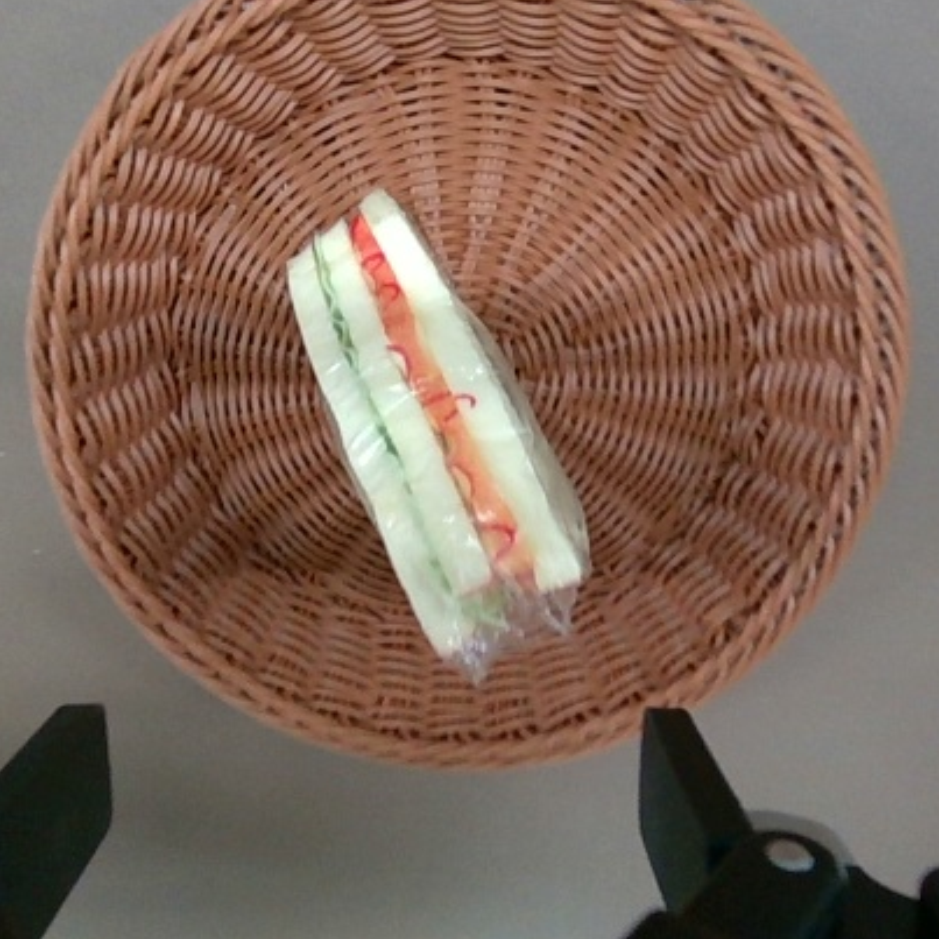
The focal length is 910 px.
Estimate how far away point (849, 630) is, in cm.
38.5
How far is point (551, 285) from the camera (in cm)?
32.7
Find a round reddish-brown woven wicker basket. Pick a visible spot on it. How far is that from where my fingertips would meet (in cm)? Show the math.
Where the fingertips would meet: pixel (381, 721), depth ≈ 16.3 cm
Round reddish-brown woven wicker basket: pixel (744, 208), depth ≈ 31.6 cm
Ahead = object depth - fingertip depth = 31.6 - 16.3 = 15.3 cm
Right of the fingertips ≈ 11.6 cm
Down from the fingertips ≈ -13.1 cm
Distance = √(ahead² + right² + down²) = √(15.3² + 11.6² + (-13.1)²) = 23.2 cm
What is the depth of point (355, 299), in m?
0.29
